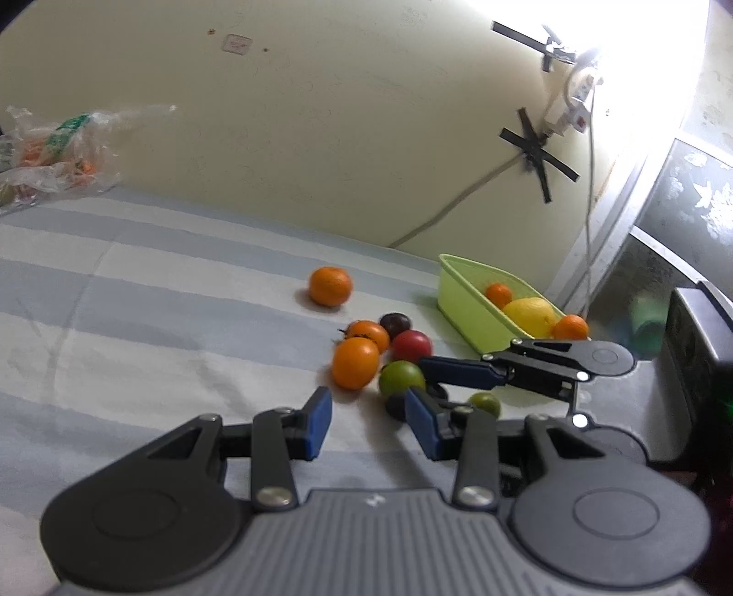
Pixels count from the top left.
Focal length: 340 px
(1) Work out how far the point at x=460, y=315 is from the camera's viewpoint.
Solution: approximately 34.9 cm
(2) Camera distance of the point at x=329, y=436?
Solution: approximately 18.0 cm
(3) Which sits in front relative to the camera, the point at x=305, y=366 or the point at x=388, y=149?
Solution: the point at x=305, y=366
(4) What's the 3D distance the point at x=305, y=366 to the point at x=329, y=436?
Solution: approximately 5.6 cm
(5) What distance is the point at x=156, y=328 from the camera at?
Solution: approximately 18.6 cm
